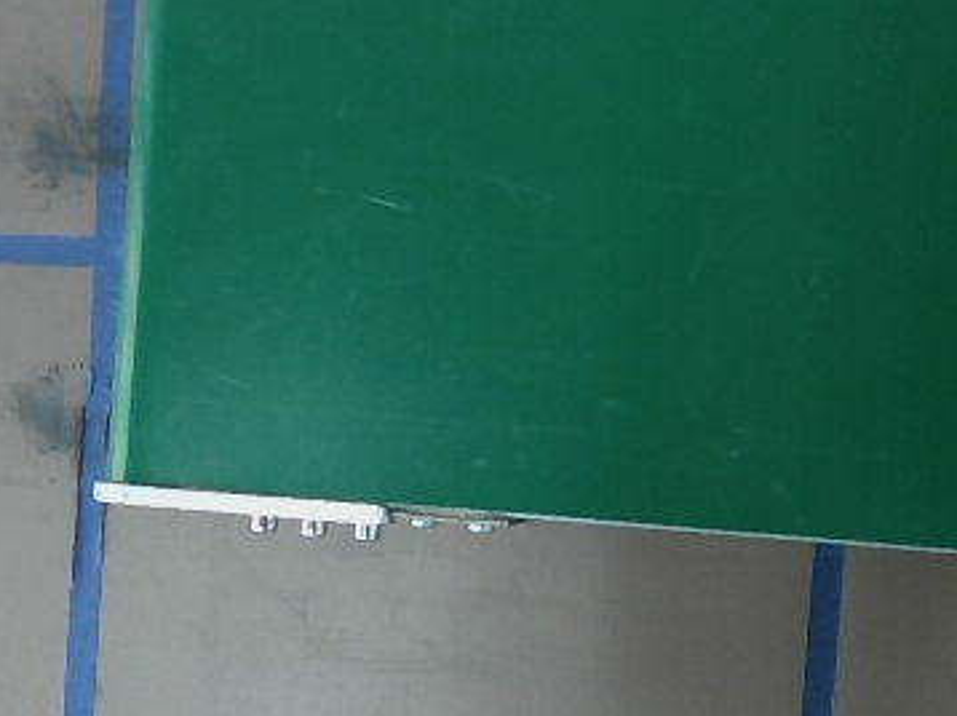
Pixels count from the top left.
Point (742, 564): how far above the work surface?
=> 0.0 cm
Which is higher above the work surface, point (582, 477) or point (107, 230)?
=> point (582, 477)
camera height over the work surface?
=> 40.2 cm
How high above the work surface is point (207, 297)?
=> 7.5 cm
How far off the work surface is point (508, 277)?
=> 7.3 cm
